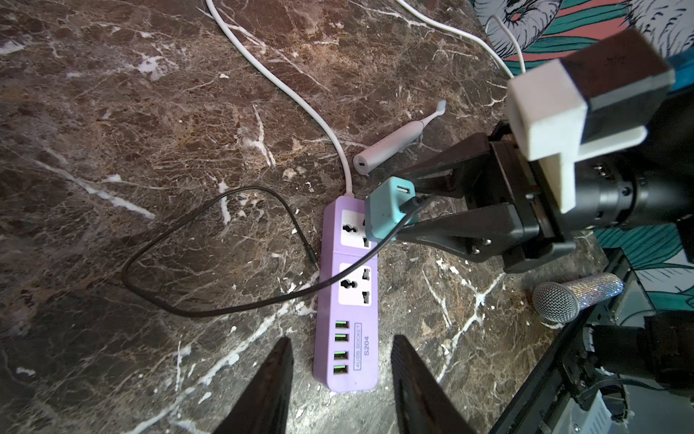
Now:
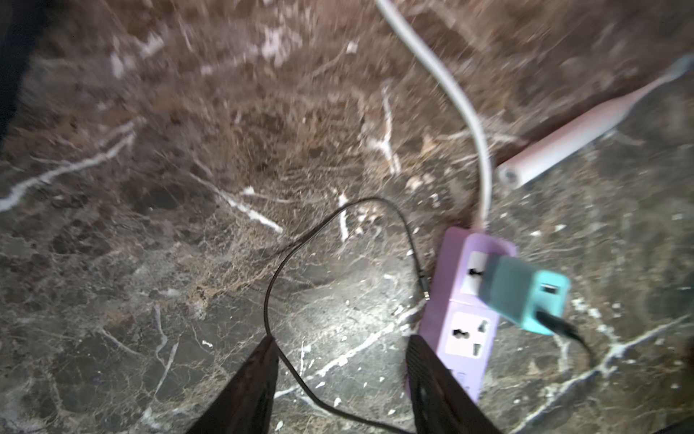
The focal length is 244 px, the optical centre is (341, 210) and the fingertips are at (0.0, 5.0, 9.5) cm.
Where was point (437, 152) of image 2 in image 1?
[305, 151]
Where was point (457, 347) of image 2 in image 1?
[349, 297]
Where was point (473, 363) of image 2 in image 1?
[366, 311]
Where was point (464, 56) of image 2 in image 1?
[313, 92]
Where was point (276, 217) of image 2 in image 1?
[147, 204]
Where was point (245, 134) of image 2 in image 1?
[114, 128]
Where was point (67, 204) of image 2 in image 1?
out of view
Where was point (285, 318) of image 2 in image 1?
[156, 315]
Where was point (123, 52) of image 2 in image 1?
out of view
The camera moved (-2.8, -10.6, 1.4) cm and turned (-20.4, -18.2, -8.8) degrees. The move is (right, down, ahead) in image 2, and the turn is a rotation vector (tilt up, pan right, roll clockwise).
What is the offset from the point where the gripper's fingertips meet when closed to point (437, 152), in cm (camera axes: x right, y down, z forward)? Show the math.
Same point in image 1: (305, 151)
Lens distortion: small
With the camera's turn undone = (305, 151) rotated by (20.4, 18.2, 8.8) degrees = (403, 44)
Disparity in y = 44 - 152 = -108 px
Pixels from centre = 44 - 210 = -166 px
Depth = (focal length * move down - pixels from centre * move ahead) / disparity = (244 * (-10.6) - (-166) * 1.4) / (-108) = (-2586.4 - (-232.4)) / (-108) = -2354 / (-108) = 21.8 cm
Right of the camera ~ 8.7 cm
Down from the camera ~ -4.8 cm
Offset = (right, down, depth) - fingertips = (8.7, -4.8, 21.8) - (0.0, 5.0, 9.5) = (8.7, -9.8, 12.3) cm
Between the fingers? no
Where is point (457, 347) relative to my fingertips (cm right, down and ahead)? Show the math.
Same point in image 1: (349, 297)
Lens distortion: small
With the camera's turn undone = (349, 297) rotated by (20.4, 18.2, 8.8) degrees = (421, 215)
Disparity in y = 215 - 347 = -132 px
Pixels from centre = 215 - 210 = 5 px
Depth = (focal length * move down - pixels from centre * move ahead) / disparity = (244 * (-10.6) - 5 * 1.4) / (-132) = (-2586.4 - 7) / (-132) = -2593.4 / (-132) = 19.6 cm
Right of the camera ~ 9.5 cm
Down from the camera ~ 10.3 cm
Offset = (right, down, depth) - fingertips = (9.5, 10.3, 19.6) - (0.0, 5.0, 9.5) = (9.5, 5.3, 10.1) cm
Between the fingers? no
